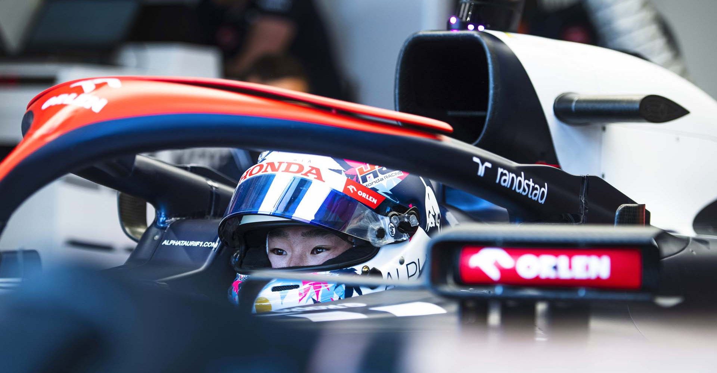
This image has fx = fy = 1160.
### Where along the depth axis is the open visor at [310, 207], counting from the camera? Tell me briefly.
Maybe 1.58m.

### The driver's helmet at [326, 226] is how far from the camera? Tell me briefly.
Estimated at 1.59m.

### How far apart are the open visor at [310, 207] and the driver's helmet at [326, 226] in real space, point to point? Tell me briefly.
The distance is about 0.03m.

